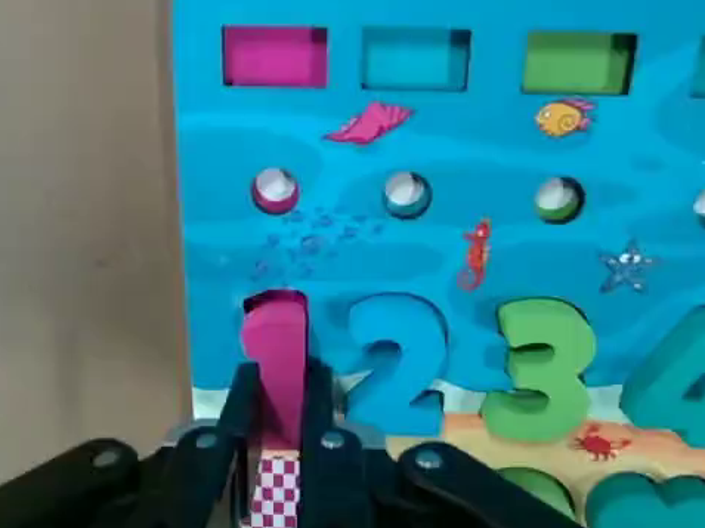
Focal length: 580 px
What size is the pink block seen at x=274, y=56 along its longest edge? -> 2.4 centimeters
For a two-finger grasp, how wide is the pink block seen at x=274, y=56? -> 1.4 centimeters
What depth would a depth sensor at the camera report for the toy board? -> 14.0 centimeters
